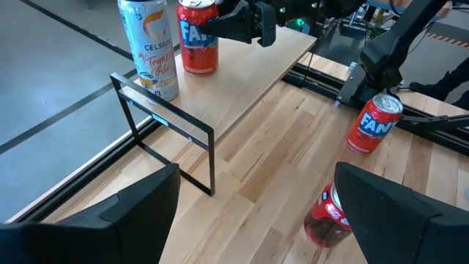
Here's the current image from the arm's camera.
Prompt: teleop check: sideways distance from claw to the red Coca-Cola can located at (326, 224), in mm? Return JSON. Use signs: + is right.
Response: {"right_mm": 119}

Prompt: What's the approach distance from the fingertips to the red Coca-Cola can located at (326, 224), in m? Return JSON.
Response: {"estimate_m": 0.18}

